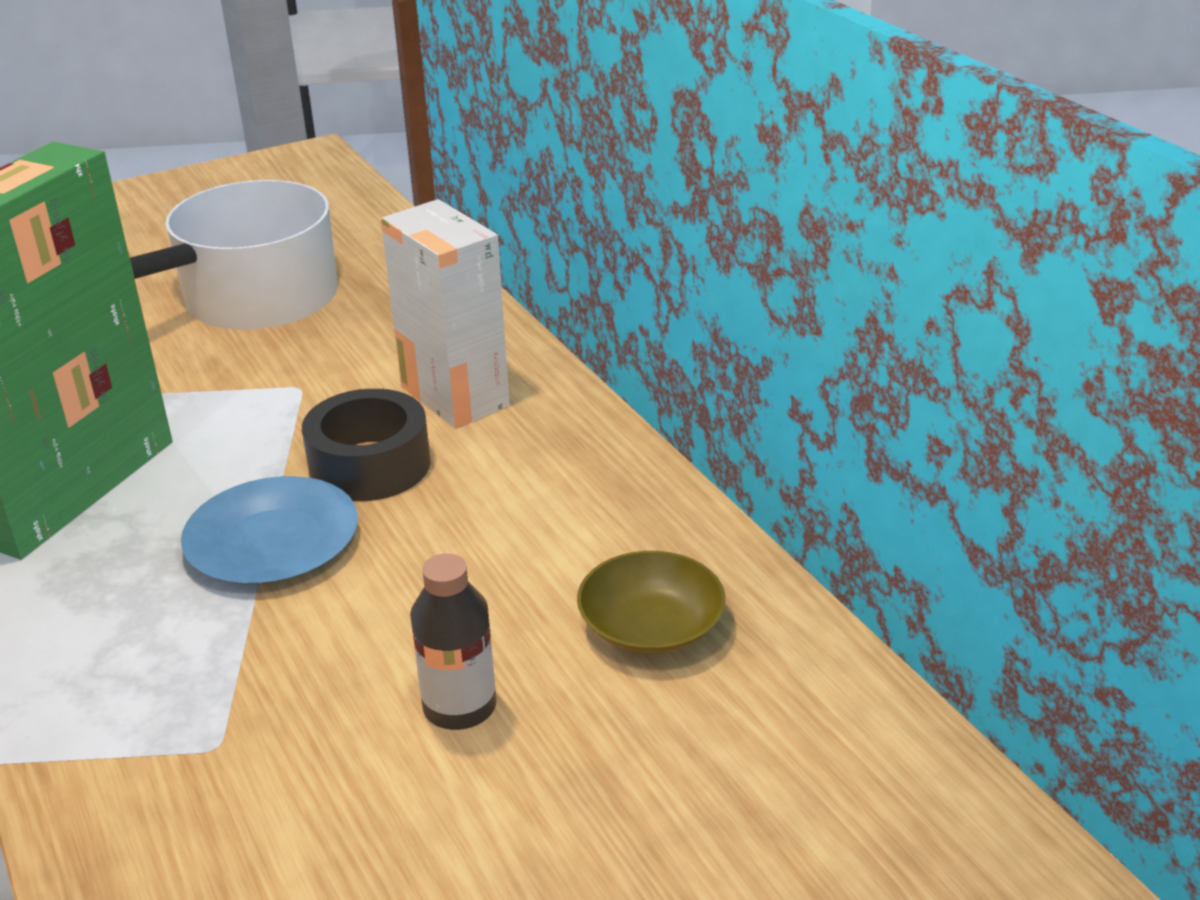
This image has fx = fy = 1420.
Prompt: how far away is the pot at (249,272) from the bowl at (651,601)
In meters, please. Answer in JSON.
Response: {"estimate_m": 0.605}

Prompt: I need to know: is the pot at (249,272) nearer the camera than the point at (71,402) is? Answer in JSON.
Response: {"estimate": false}

Prompt: Work out how far the bowl at (651,601) is from the camera's viewpoint. In meters, please. Answer in JSON.
Response: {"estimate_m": 1.107}

Prompt: the point at (208,244) further from lens than the bottle at (453,646)
Answer in JSON.
Response: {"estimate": true}

Prompt: Measure the straight-line distance from the point at (222,539) to the bottle at (453,646). In meters, please. Answer in JSON.
Response: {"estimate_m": 0.317}

